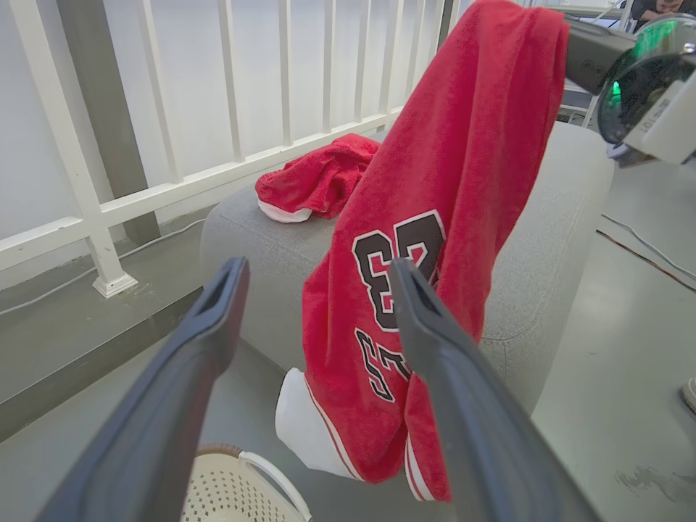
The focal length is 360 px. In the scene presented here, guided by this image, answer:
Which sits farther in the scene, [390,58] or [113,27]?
[390,58]

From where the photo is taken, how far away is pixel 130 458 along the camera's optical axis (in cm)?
5.2

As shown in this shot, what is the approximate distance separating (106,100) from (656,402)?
133.9 cm

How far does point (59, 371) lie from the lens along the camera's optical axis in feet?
1.858

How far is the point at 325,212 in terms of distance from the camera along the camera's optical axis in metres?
0.510

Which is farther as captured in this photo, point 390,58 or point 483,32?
point 390,58

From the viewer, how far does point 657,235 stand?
4.322ft

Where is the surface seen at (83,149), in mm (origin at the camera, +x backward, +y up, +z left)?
(-807, 284, 671)

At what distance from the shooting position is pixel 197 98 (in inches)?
38.62

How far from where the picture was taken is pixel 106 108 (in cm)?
75.6

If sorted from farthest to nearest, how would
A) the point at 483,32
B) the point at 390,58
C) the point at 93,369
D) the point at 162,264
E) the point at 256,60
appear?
the point at 390,58 → the point at 256,60 → the point at 162,264 → the point at 93,369 → the point at 483,32

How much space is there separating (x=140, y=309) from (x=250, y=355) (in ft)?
0.839

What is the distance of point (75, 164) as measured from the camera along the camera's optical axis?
0.587 metres

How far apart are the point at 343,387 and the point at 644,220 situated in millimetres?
1558

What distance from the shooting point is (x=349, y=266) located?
28.6cm

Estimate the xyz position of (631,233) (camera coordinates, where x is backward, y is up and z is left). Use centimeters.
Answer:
(-131.9, 9.9, -98.8)

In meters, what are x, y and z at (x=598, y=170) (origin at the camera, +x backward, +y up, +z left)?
(-0.849, 0.206, -0.568)

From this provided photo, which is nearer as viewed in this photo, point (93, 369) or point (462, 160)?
point (462, 160)

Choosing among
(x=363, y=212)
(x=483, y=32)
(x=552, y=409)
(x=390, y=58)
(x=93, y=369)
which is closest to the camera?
(x=483, y=32)

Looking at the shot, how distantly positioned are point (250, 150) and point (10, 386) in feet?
3.082

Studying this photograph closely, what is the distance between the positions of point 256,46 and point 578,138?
0.961 metres

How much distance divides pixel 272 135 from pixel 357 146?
33.51 inches

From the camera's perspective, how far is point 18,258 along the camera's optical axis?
1.824 ft
